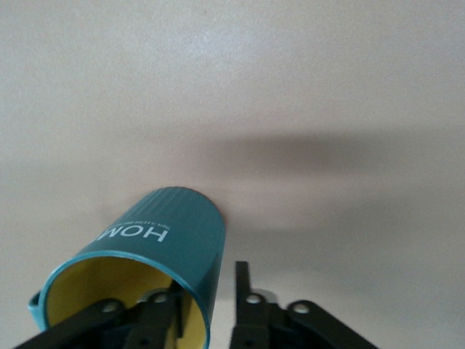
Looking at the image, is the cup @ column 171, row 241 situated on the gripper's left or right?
left

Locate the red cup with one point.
not in frame

